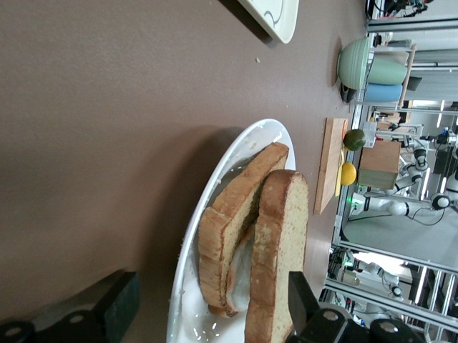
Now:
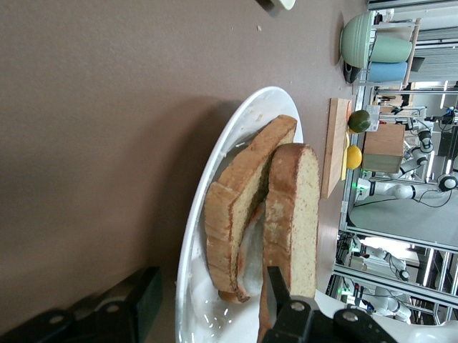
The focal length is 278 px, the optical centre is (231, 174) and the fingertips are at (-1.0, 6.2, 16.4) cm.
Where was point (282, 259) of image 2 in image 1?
[268, 280]
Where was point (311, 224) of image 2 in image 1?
[298, 245]
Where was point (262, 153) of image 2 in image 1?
[254, 179]
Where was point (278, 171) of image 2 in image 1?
[268, 198]
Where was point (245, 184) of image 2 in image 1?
[236, 209]
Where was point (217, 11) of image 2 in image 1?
[219, 49]
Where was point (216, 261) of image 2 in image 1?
[207, 278]
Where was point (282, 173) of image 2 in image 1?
[271, 199]
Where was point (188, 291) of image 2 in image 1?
[180, 304]
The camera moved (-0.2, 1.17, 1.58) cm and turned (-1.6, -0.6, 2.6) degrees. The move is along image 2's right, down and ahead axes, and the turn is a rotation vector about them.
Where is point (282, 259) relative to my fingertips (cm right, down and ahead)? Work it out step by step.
In image 1: (268, 280)
Lens distortion: small, but the point shifts too little to triangulate reliably
Depth ≈ 17.3 cm
Right of the camera = (x − centre x) × depth ÷ focal length = (282 − 231) × 17.3 ÷ 278 = 3.2 cm
Down from the camera = (y − centre y) × depth ÷ focal length = (259 − 174) × 17.3 ÷ 278 = 5.3 cm
Offset = (right, down, depth) − fingertips = (3.2, 5.3, 17.3) − (-1.0, 6.2, 16.4) = (4.2, -0.9, 0.9) cm
Would closing now pinch that exact spot? maybe
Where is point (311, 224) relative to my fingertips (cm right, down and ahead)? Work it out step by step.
In image 1: (298, 245)
Lens distortion: small
Corrected for the turn = (298, 245) rotated by (1.6, 0.6, -2.6) degrees = (304, 234)
Shift in y = 234 − 224 = 10 px
Pixels from centre = 234 − 174 = 60 px
Depth = (focal length × move down − pixels from centre × move ahead) ÷ shift = (278 × 1.17 − 60 × 1.58) ÷ 10 = (325.26 − 94.8) ÷ 10 = 230.46 ÷ 10 = 23.0 cm
Right of the camera = (x − centre x) × depth ÷ focal length = (311 − 231) × 23.0 ÷ 278 = 6.6 cm
Down from the camera = (y − centre y) × depth ÷ focal length = (224 − 174) × 23.0 ÷ 278 = 4.1 cm
Offset = (right, down, depth) − fingertips = (6.6, 4.1, 23.0) − (-1.0, 6.2, 16.4) = (7.6, -2.1, 6.6) cm
Would closing now pinch that exact spot? no
